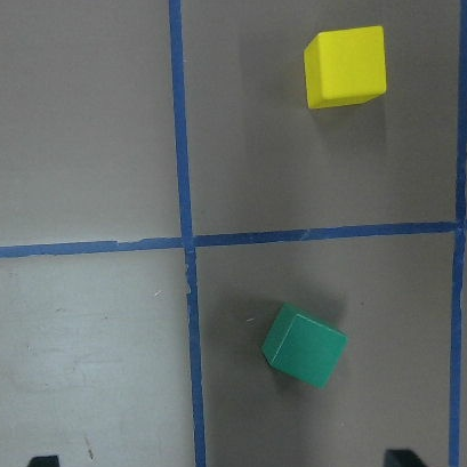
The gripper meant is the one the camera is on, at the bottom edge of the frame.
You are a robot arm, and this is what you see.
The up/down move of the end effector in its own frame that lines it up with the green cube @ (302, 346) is 1.2 in down.
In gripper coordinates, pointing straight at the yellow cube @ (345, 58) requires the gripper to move up.
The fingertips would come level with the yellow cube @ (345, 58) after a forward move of 10.4 in.
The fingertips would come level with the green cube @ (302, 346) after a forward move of 10.7 in.
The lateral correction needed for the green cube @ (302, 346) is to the right.
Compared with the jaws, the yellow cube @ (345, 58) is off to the right.
